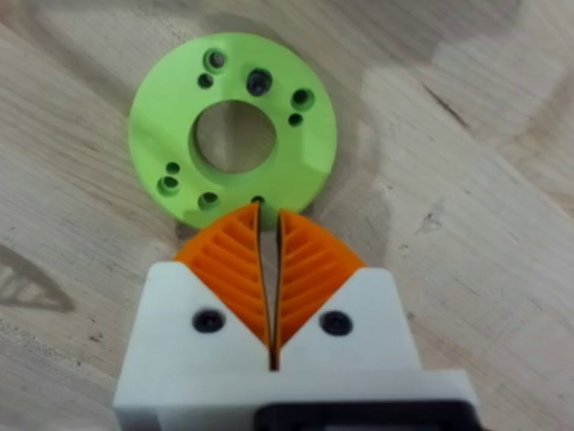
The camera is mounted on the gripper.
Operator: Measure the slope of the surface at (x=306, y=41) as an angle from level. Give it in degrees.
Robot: 0 degrees
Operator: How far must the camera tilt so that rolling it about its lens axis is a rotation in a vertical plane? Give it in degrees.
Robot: 66 degrees
